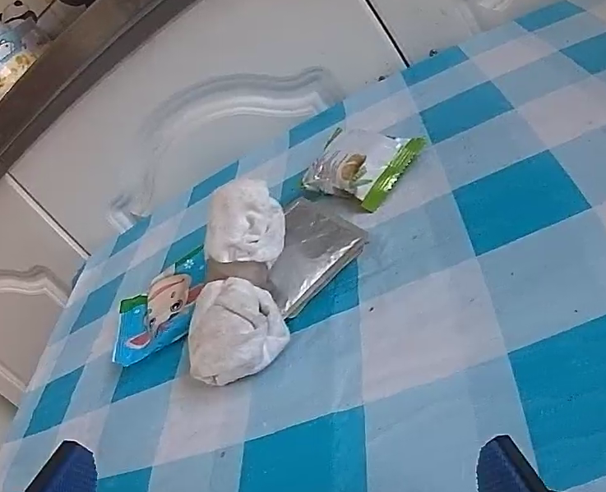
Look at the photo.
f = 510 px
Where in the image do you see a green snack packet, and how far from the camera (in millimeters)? column 363, row 164, 288 millimeters
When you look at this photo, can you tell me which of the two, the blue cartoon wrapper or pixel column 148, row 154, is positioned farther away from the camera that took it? pixel column 148, row 154
